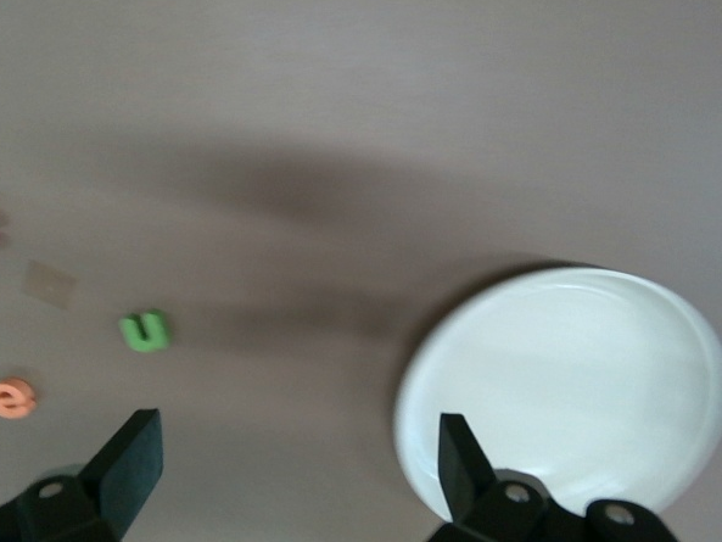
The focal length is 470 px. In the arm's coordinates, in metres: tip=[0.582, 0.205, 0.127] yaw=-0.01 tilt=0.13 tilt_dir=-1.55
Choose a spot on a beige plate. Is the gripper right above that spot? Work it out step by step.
Beige plate: at (564, 384)
Spot straight below the gripper: (314, 296)
Offset right in the picture ~ 0.161 m
Offset up in the picture ~ -0.062 m
Picture right, in the arm's axes = (cos(yaw), sin(yaw)) = (cos(-0.01), sin(-0.01)) = (1.000, -0.010)
Picture up, in the arm's axes = (-sin(yaw), cos(yaw)) = (0.010, 1.000)
Move = offset right * picture right + offset up * picture up = 0.161 * (1.000, -0.010) + (-0.062) * (0.010, 1.000) = (0.160, -0.064) m
New position = tip + move = (0.582, 0.205) + (0.160, -0.064) = (0.742, 0.141) m
Distance to move = sqrt(0.160**2 + (-0.064)**2) = 0.172 m
Lined up (within 0.02 m)? 0.172 >= 0.02, so no
